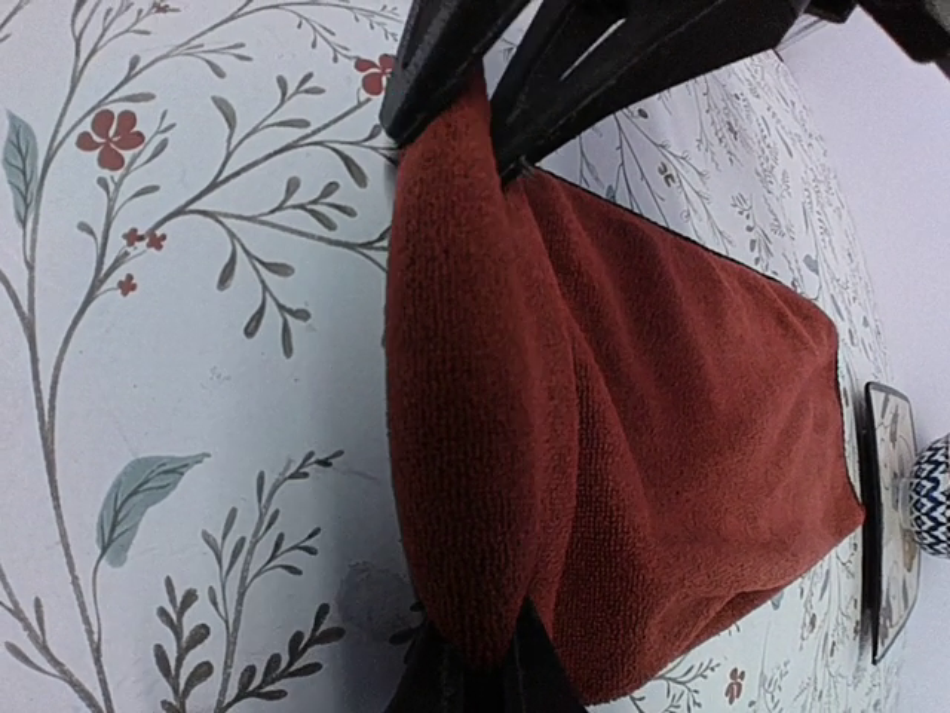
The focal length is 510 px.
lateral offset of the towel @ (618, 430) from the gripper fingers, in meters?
Around 0.034 m right.
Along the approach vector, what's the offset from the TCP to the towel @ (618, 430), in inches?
Something like 1.6 in.
